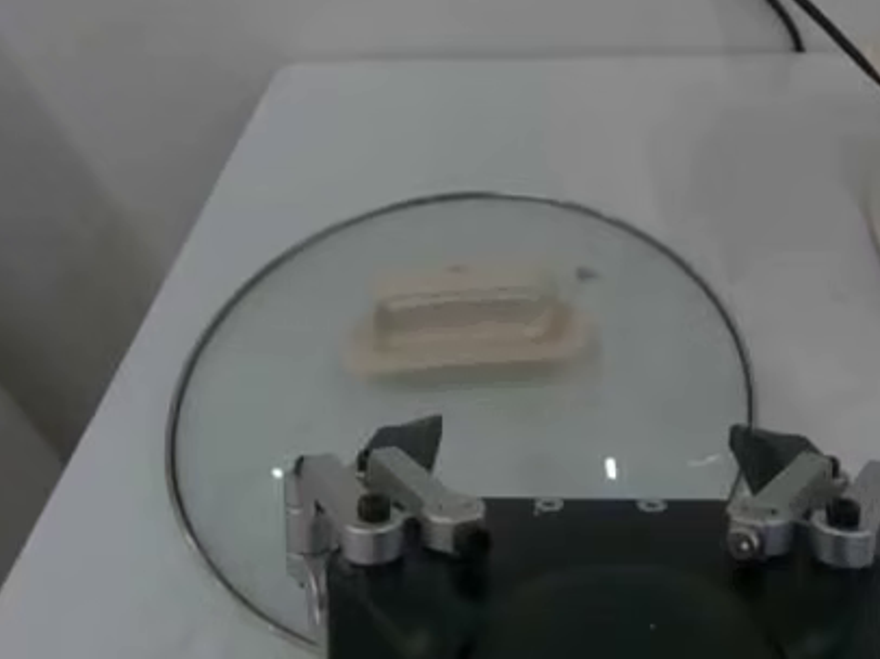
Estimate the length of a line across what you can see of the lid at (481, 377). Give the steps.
Real size ≈ 26.9 cm
Endpoints: (170, 483), (714, 298)
Apparent size = sqrt((714 - 170)^2 + (483 - 298)^2) = 575 px
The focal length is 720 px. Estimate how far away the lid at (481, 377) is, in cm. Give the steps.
Depth = focal length * real size / apparent size = 720 * 26.9 / 575 = 33.7 cm
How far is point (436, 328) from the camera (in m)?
0.323
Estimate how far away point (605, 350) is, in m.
0.354
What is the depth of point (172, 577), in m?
0.267
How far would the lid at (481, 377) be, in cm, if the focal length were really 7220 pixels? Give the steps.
Depth = focal length * real size / apparent size = 7220 * 26.9 / 575 = 337.8 cm
